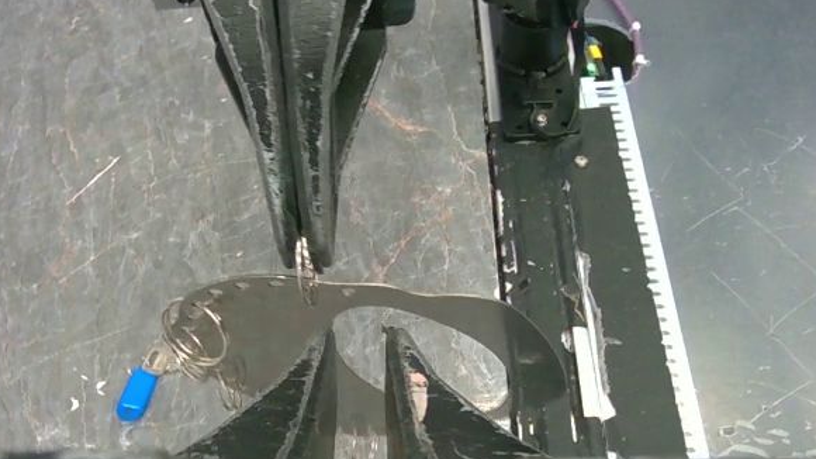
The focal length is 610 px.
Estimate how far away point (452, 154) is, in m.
0.564
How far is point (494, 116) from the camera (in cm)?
58.0
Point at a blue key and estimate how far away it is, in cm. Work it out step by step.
Pixel: (144, 380)
Edge pixels: (125, 422), (147, 371)
Span in the image = √((147 - 125)² + (422 - 371)²) = 56 px
Physical span ≈ 4.2 cm
Depth = focal length · physical span / span in the image = 610 · 4.2 / 56 = 45.8 cm
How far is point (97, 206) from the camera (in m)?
0.590
